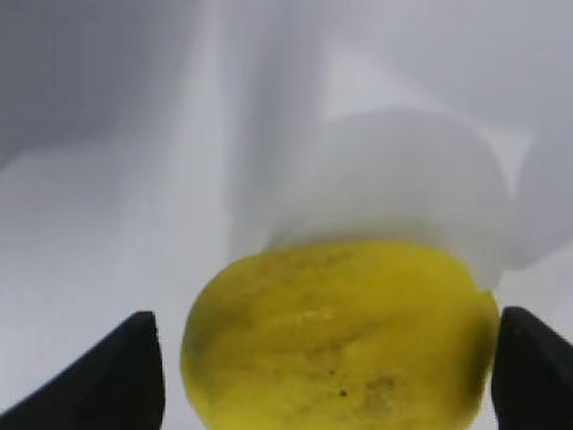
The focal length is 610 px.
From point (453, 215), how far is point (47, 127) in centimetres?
11.5

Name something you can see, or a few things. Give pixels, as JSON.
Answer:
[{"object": "lemon", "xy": [334, 346]}]

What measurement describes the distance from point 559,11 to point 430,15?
2.9cm

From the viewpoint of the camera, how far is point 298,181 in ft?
0.535

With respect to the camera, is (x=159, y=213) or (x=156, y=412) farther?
(x=159, y=213)

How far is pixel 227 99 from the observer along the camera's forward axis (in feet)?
0.532

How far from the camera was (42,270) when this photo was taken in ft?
0.620

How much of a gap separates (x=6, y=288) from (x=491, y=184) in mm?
146

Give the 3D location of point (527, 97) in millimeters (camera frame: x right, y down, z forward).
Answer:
(58, -28, 143)

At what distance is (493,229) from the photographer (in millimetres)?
152

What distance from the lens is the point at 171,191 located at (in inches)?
6.78

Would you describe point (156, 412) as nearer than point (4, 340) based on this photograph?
Yes

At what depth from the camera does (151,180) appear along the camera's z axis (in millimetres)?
173

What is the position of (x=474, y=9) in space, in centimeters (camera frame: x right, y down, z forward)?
(4.4, -4.9, 14.2)

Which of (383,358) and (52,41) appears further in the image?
(52,41)

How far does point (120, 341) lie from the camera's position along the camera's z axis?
0.337 feet

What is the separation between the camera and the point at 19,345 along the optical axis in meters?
0.197
